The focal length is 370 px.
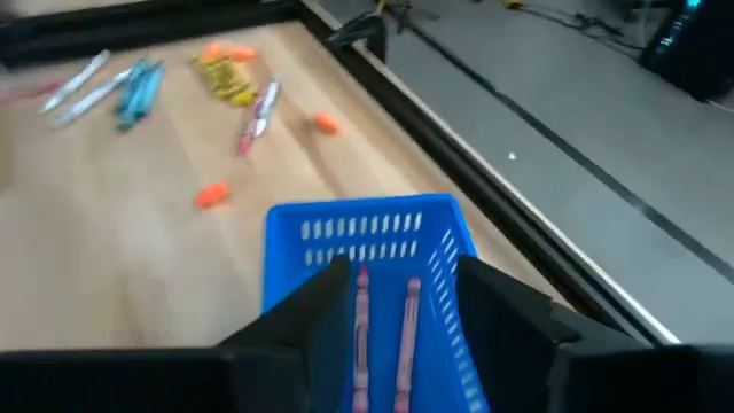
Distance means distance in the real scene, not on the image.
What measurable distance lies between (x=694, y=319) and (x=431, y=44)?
1815 mm

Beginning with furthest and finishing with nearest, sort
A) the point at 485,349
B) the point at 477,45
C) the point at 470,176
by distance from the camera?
1. the point at 477,45
2. the point at 470,176
3. the point at 485,349

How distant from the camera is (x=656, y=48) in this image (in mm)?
2176

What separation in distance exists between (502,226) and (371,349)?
137 millimetres

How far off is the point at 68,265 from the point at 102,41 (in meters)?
0.27

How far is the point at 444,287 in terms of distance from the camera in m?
0.23

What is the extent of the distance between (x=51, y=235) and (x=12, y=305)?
0.166 ft

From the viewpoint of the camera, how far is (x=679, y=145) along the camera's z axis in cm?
179.3

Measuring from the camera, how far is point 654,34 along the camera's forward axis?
2269 mm

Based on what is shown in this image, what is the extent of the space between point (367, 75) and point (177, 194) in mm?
222

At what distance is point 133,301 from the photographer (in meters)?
0.23

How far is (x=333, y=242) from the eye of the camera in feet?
0.78

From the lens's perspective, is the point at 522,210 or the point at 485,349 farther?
the point at 522,210

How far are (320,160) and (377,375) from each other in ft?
0.59

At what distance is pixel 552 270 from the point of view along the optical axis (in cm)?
26.2

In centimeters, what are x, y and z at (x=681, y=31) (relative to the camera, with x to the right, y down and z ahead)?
(172.2, -97.6, 206.3)

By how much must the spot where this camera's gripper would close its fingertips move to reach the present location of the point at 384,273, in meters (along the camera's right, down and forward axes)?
(-0.003, 0.028, 0.146)

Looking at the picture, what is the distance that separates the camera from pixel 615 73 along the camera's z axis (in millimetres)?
2154

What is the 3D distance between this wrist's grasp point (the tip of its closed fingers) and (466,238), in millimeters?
110

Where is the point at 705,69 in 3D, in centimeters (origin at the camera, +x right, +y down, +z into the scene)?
(180.5, -74.3, 200.6)

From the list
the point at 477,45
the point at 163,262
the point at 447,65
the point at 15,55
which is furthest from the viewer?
the point at 477,45

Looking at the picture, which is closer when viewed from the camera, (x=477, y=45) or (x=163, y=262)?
(x=163, y=262)

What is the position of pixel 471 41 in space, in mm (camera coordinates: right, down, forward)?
(589, -990, 2237)

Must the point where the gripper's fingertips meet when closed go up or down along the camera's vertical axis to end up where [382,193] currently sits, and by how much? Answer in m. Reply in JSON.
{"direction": "up", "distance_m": 0.029}

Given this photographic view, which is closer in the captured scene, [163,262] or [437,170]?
[163,262]

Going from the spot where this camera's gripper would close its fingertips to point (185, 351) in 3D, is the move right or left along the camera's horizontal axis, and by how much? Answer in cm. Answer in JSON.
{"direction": "left", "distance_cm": 2.9}

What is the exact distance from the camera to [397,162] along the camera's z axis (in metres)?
0.33
